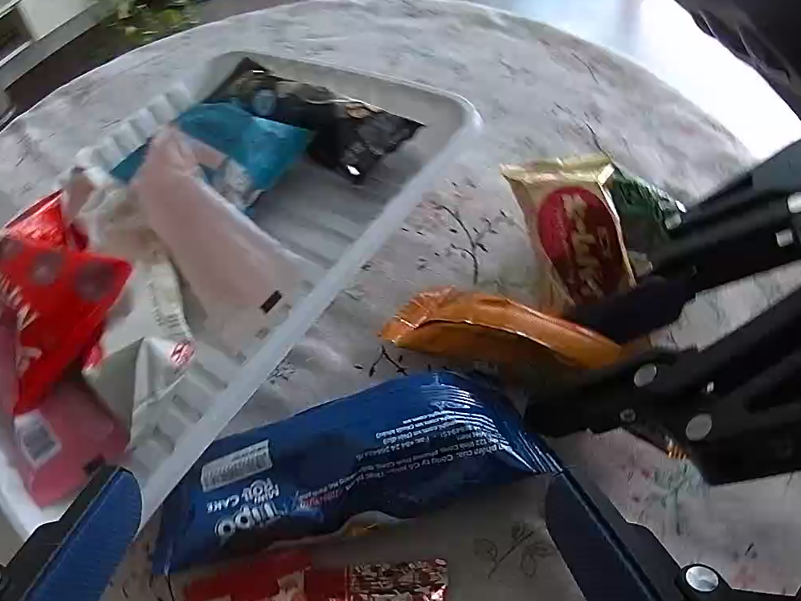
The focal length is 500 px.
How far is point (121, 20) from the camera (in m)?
1.404
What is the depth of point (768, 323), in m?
0.085
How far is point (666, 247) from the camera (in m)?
0.152
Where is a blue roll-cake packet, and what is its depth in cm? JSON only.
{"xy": [404, 445], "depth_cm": 14.0}
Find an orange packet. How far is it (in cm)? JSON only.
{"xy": [444, 321], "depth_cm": 16.9}
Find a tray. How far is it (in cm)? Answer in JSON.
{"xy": [328, 220], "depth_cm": 23.4}
